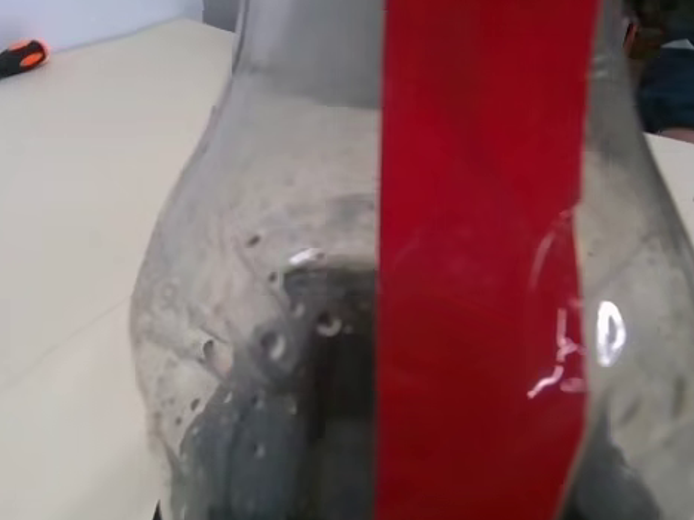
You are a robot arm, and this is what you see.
Q: Point 433,271 is how far from the camera? Round it.
A: 8 cm
Q: Point 532,113 is how far from the camera? Round it.
A: 8 cm
Q: Point 433,54 is how far from the camera? Round it.
A: 7 cm
Q: Point 436,85 is how far from the camera? Round it.
A: 7 cm
Q: Point 55,69 is how far from the camera? Round it.
A: 62 cm
